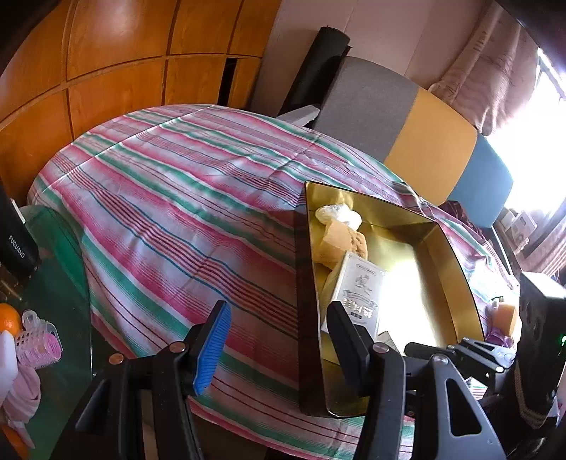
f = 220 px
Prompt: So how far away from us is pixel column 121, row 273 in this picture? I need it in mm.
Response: 185 mm

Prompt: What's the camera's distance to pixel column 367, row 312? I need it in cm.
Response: 17.0 cm

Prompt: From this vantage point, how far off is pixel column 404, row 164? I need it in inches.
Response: 33.0 in

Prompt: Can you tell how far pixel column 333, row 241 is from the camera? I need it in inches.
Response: 9.4 in

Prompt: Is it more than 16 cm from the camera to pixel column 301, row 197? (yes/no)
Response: Yes

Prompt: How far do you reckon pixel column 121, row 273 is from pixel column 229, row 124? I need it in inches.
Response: 17.1 in

